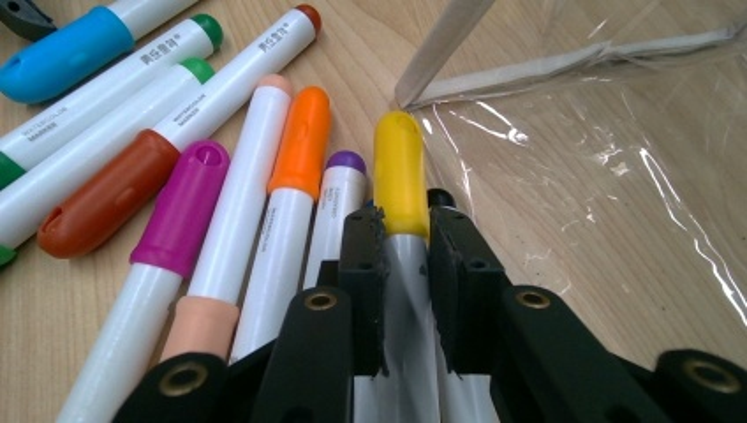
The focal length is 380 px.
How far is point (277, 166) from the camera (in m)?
0.130
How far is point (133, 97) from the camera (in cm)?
13.6
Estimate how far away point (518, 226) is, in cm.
14.6
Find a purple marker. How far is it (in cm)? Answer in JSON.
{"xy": [166, 251], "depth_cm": 11.2}
